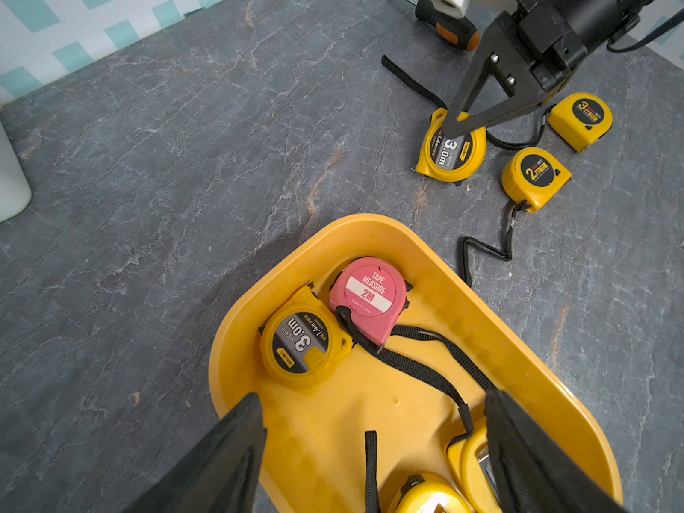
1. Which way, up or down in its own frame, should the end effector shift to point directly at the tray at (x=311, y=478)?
It's down in the gripper's frame.
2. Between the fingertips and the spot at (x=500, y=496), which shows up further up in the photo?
The fingertips are further up in the photo.
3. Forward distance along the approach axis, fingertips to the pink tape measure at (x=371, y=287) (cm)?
I'd say 13.2 centimeters.
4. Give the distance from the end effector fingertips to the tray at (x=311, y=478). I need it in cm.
Distance is 13.8 centimeters.
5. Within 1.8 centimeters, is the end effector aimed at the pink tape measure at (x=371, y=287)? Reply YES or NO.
NO.
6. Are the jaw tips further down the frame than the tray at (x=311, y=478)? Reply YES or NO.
NO.
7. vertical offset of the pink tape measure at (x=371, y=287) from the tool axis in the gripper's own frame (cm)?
It's 4.4 centimeters down in the gripper's frame.
